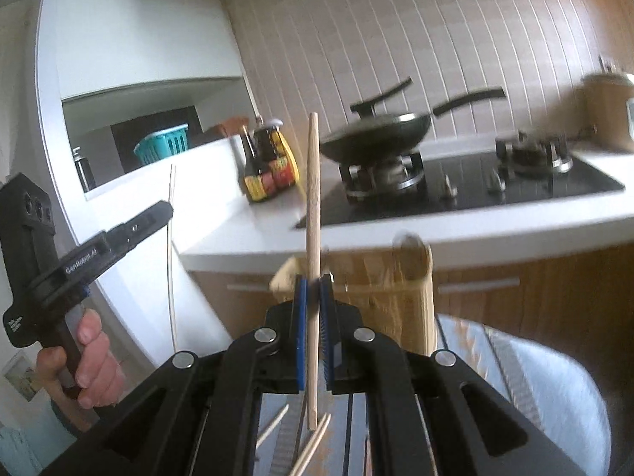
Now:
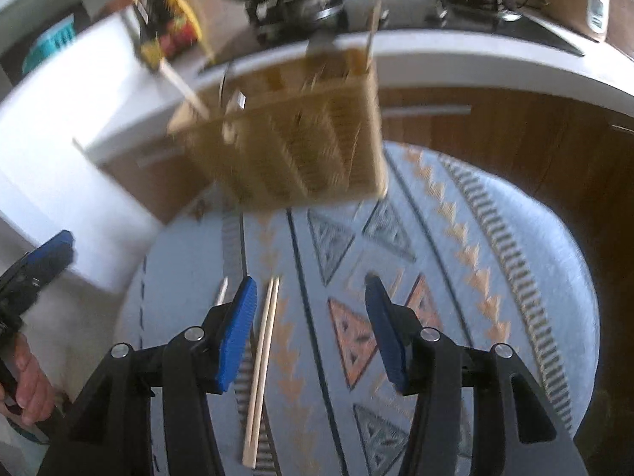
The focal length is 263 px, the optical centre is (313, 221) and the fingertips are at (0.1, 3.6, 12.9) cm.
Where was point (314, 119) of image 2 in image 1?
[383, 307]
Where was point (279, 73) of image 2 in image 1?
[362, 258]
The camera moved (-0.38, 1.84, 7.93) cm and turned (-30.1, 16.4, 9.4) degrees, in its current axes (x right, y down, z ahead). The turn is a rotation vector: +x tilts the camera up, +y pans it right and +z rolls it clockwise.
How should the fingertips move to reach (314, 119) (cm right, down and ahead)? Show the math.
In image 1: (383, 307)
Lens distortion: too large to triangulate
Estimated depth ~ 19.0 cm
Right of the camera ~ 0.1 cm
Down from the camera ~ -7.8 cm
Offset = (right, down, depth) - fingertips = (0.1, -7.8, 19.0) - (0.1, 3.6, 12.9) = (0.0, -11.4, 6.1) cm
Would the fingertips close on that exact spot? no
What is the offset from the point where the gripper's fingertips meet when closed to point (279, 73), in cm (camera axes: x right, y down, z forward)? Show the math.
In image 1: (362, 258)
Lens distortion: too large to triangulate
Estimated depth ~ 22.3 cm
Right of the camera ~ -3.3 cm
Down from the camera ~ -14.3 cm
Offset = (right, down, depth) - fingertips = (-3.3, -14.3, 22.3) - (0.1, 3.6, 12.9) = (-3.4, -17.9, 9.4) cm
Would the fingertips close on that exact spot? no
